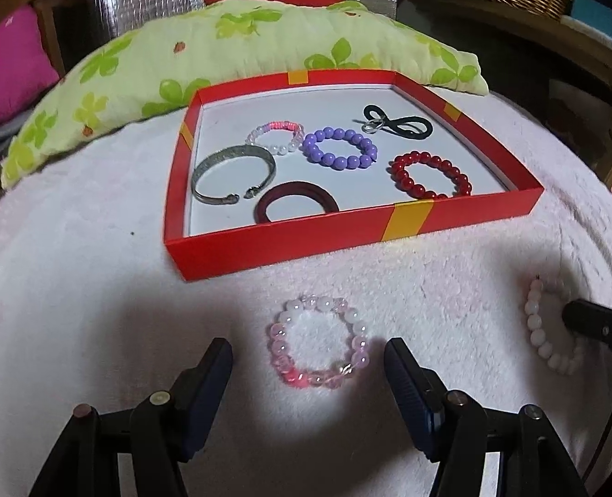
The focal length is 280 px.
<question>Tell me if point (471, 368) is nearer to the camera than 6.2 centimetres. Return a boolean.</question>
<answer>False</answer>
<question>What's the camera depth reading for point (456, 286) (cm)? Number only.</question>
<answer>14.1</answer>
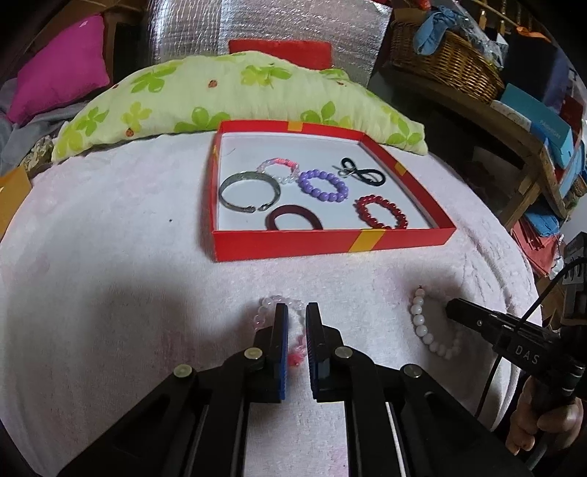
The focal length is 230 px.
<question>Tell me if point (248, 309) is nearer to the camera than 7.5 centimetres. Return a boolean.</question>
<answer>False</answer>
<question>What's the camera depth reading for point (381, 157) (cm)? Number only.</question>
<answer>34.6</answer>
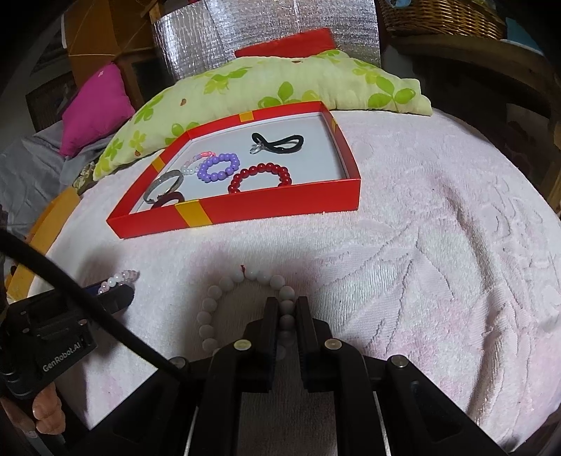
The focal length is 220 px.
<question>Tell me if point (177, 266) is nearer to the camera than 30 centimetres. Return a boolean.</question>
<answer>True</answer>
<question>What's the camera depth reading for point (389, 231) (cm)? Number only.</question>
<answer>14.9</answer>
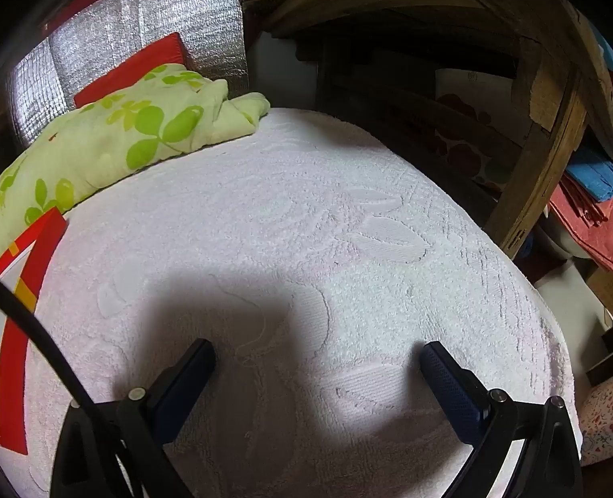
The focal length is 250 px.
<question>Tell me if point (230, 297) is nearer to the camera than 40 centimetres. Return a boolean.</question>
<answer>True</answer>
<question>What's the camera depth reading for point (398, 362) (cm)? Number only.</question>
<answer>11.5</answer>
